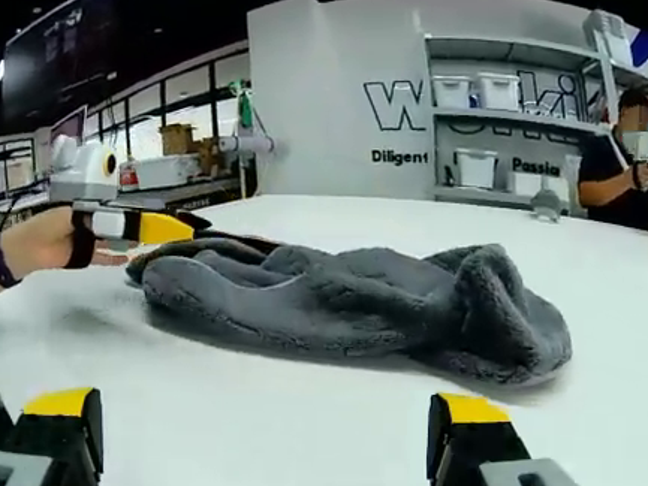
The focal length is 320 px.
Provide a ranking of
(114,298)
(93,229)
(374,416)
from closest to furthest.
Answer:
1. (374,416)
2. (93,229)
3. (114,298)

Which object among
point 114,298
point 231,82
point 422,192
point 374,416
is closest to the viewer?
point 374,416

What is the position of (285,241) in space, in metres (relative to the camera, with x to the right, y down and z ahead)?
(-0.074, -0.003, 0.599)

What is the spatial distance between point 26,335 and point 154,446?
22.8 centimetres

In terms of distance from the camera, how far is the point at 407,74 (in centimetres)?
248.7

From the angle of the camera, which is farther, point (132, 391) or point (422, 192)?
point (422, 192)

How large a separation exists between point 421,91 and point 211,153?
2.05m

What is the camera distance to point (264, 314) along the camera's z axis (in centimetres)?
26.2

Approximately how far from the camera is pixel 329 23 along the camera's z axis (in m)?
2.56

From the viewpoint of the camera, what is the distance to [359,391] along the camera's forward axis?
0.20 meters

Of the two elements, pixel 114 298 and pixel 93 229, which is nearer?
pixel 93 229

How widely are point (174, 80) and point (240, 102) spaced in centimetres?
219.9

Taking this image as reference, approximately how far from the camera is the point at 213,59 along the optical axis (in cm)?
347.5

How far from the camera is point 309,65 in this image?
261.8 centimetres

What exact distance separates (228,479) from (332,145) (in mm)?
2873

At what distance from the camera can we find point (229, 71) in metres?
3.46

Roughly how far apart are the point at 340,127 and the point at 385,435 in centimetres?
287.1

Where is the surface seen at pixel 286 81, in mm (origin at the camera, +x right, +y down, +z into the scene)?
(-305, -1550, 2730)

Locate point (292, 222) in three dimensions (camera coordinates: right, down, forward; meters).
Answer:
(-0.077, -0.052, 0.779)

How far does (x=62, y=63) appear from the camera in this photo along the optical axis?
0.57 metres

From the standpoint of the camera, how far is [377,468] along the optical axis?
0.14 meters

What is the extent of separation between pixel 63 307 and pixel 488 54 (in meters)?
2.90
